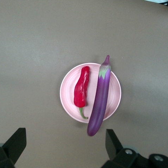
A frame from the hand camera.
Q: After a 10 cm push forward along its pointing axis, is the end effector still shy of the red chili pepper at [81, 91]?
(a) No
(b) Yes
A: b
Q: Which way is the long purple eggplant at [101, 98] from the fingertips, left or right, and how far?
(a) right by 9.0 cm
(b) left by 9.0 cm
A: a
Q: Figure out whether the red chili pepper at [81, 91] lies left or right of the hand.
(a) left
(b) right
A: b
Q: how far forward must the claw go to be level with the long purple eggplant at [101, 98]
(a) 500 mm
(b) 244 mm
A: b
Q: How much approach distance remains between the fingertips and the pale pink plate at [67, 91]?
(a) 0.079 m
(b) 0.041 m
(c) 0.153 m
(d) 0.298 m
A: d
